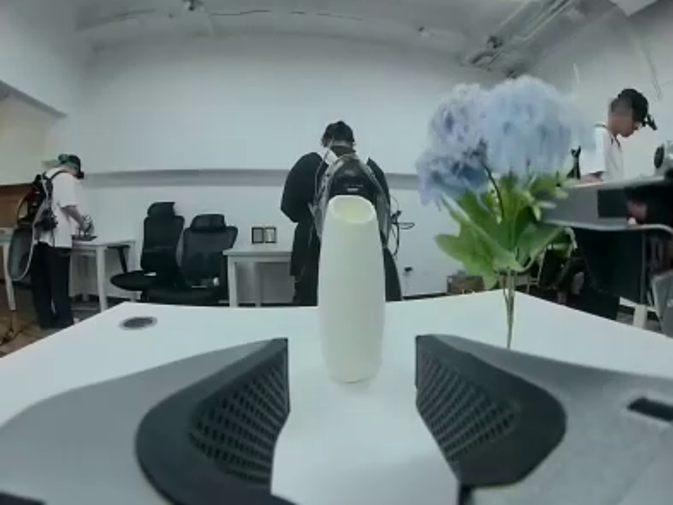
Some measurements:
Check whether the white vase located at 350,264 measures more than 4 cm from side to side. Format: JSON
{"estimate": true}
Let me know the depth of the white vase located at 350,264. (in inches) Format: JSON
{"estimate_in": 9.6}
